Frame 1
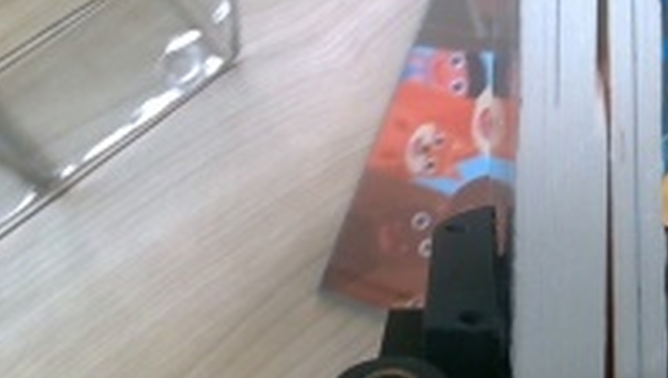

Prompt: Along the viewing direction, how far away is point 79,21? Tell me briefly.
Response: Looks like 28.8 centimetres.

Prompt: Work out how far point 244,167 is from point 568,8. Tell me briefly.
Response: Roughly 21.4 centimetres in a straight line.

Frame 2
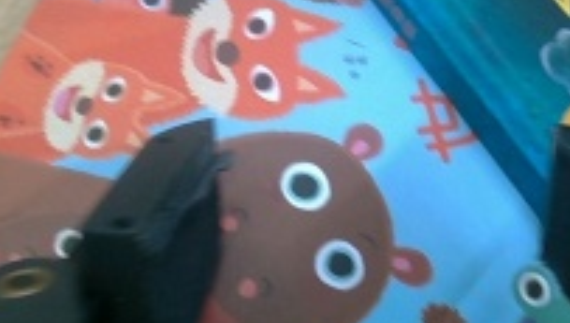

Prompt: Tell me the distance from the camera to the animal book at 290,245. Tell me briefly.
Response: It's roughly 10.9 centimetres from the lens.

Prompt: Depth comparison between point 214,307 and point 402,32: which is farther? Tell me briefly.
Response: That's point 402,32.

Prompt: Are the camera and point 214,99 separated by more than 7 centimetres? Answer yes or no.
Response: yes

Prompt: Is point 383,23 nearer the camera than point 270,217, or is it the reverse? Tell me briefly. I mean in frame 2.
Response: Point 270,217 is nearer the lens.

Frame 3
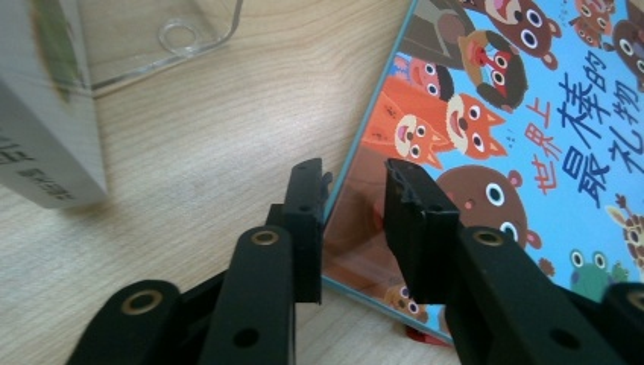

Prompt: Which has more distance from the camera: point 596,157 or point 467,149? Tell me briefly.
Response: That's point 596,157.

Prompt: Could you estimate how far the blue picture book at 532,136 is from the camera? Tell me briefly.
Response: That's 15.1 centimetres.

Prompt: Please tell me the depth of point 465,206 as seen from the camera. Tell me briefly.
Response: It's 12.5 centimetres away.

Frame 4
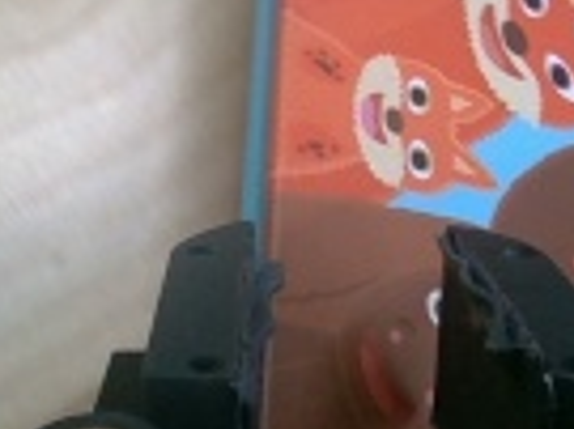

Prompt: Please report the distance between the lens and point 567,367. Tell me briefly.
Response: It's about 7.1 centimetres away.

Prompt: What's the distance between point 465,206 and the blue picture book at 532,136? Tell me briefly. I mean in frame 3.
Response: I'd say 5.8 centimetres.

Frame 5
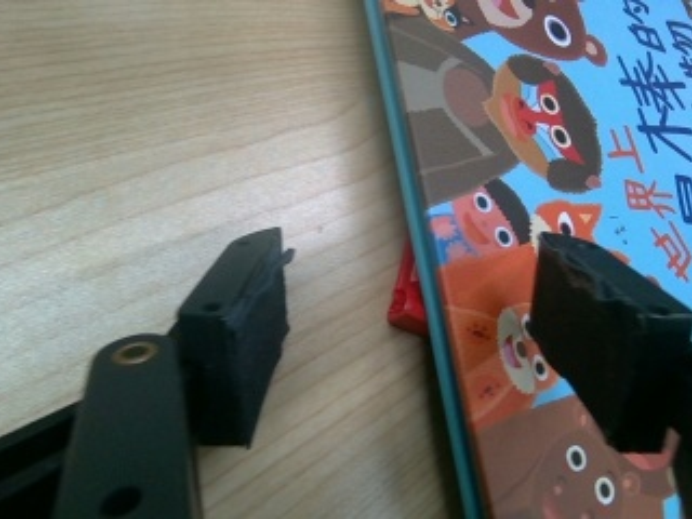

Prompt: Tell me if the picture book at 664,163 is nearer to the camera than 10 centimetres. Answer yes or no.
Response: no

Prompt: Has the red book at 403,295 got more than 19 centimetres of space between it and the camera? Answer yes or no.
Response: no

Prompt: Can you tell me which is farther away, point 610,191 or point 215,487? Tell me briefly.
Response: Looks like point 610,191.

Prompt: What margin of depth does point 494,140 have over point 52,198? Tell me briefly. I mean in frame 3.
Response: About 5.6 centimetres further away.

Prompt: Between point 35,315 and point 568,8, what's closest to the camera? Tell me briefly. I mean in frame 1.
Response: Closer: point 568,8

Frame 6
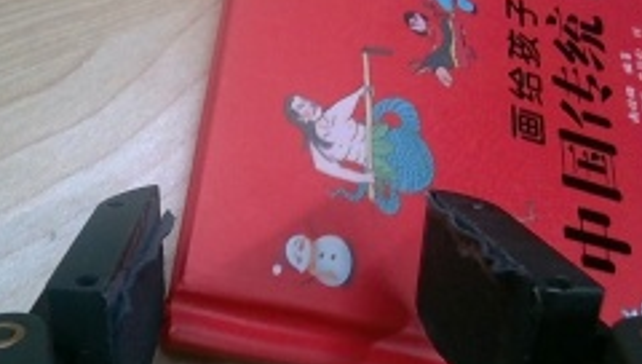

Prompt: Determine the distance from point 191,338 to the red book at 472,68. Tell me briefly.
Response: Somewhere around 9.2 centimetres.

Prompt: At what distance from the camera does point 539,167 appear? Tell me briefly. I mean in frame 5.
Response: Somewhere near 11.4 centimetres.

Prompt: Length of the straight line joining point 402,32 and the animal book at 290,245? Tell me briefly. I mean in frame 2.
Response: Approximately 5.3 centimetres.

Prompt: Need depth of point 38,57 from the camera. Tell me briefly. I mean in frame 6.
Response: Close to 11.3 centimetres.

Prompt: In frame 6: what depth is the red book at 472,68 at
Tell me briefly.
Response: The red book at 472,68 sits about 14.5 centimetres away.

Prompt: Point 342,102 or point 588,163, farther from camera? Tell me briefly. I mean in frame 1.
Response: Farther: point 342,102

